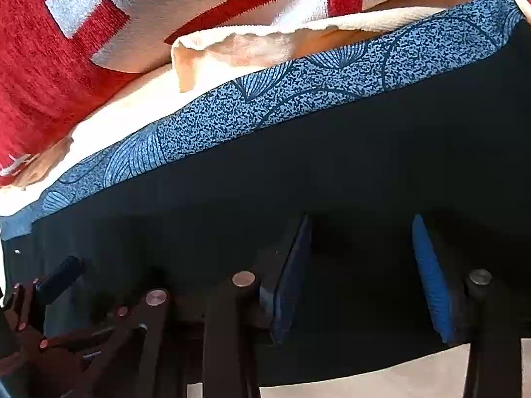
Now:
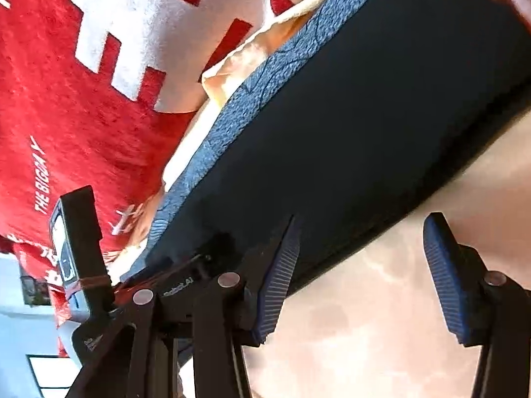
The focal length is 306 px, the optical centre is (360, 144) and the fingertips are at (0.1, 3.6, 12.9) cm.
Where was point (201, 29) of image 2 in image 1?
out of view
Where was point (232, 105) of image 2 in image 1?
[213, 105]
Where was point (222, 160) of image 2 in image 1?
[170, 167]
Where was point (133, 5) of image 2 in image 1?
out of view
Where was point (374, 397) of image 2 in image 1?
out of view
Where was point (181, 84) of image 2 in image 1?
[142, 39]
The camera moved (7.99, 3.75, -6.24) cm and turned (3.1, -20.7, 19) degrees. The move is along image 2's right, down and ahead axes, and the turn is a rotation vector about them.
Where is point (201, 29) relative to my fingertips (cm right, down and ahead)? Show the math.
In image 1: out of view, so can't triangulate
Depth ≈ 20.9 cm
Right of the camera ≈ -12.7 cm
Down from the camera ≈ -9.3 cm
Offset = (right, down, depth) - fingertips = (-12.7, -9.3, 20.9) - (0.1, 3.6, 12.9) = (-12.8, -12.9, 8.0) cm
Is that point where the fingertips would close? no
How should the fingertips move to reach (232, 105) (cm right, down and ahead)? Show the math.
In image 1: (213, 105)
Lens distortion: noticeable, but triangulation still works here
Corrected for the turn = (213, 105) rotated by (-3.1, 20.7, -19) degrees = (330, 152)
Shift in x = 330 - 232 = 98 px
Pixels from centre = 330 - 360 = -30 px
Depth = (focal length * move right - pixels from centre * move ahead) / shift = (306 * 7.99 - (-30) * (-6.24)) / 98 = (2444.94 - 187.2) / 98 = 2257.74 / 98 = 23.0 cm
Right of the camera ≈ -10.3 cm
Down from the camera ≈ -3.1 cm
Offset = (right, down, depth) - fingertips = (-10.3, -3.1, 23.0) - (0.1, 3.6, 12.9) = (-10.4, -6.7, 10.1) cm
Is that point where the fingertips would close? no
